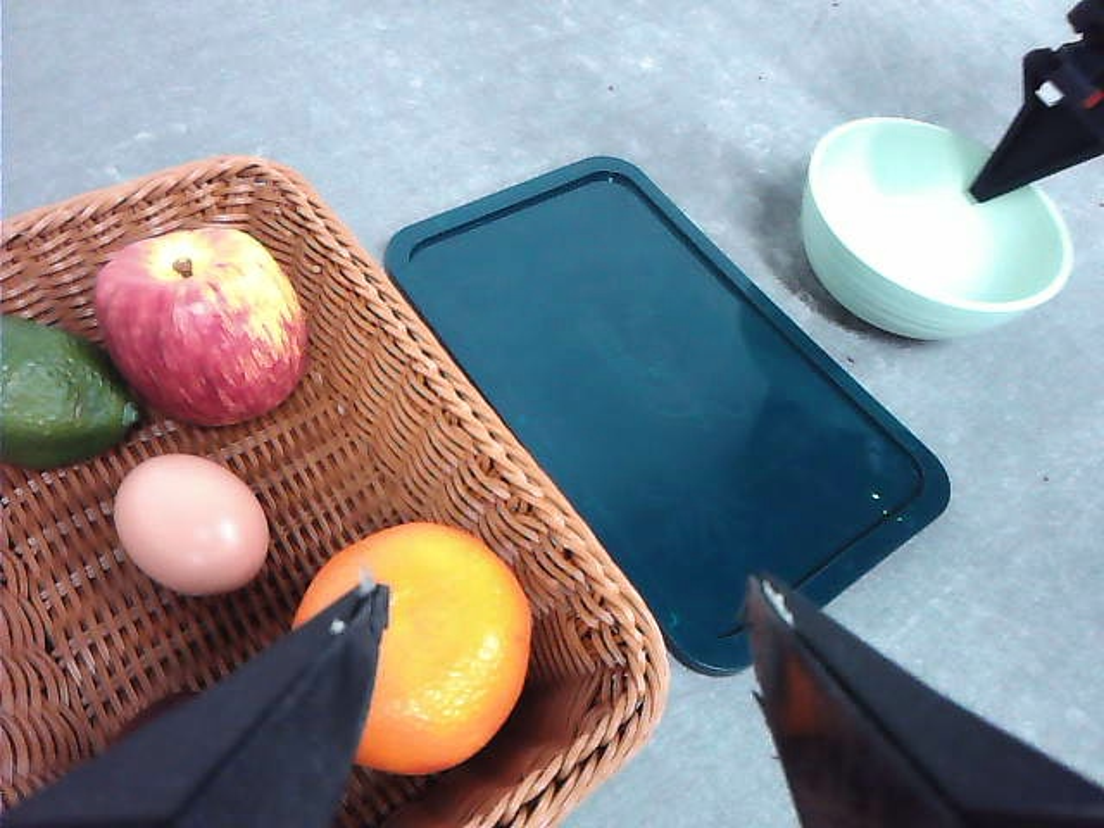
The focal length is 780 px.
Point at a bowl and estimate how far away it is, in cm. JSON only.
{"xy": [928, 263], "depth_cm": 44.9}
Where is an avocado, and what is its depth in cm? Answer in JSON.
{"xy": [66, 404], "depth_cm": 28.4}
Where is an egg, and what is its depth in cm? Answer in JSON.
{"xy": [190, 521], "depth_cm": 26.6}
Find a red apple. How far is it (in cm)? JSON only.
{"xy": [197, 309], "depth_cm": 27.7}
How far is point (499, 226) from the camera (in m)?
0.43
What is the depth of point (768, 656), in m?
0.12
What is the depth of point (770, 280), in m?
0.44
